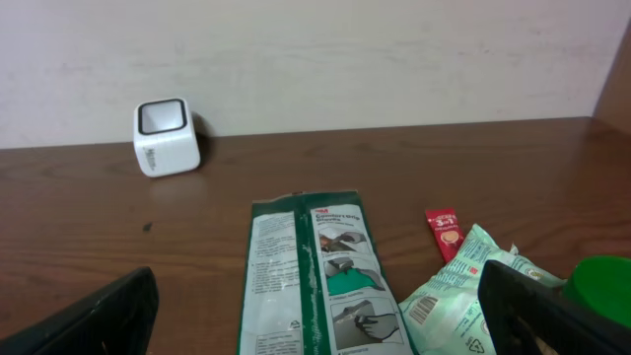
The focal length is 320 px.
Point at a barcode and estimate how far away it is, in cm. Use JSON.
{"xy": [426, 304], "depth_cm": 26.1}
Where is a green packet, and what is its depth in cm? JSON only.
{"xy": [320, 310], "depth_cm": 25.8}
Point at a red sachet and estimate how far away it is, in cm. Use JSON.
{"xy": [441, 217], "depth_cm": 36.2}
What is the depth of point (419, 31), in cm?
53.2
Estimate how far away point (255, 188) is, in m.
0.449
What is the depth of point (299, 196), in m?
0.420
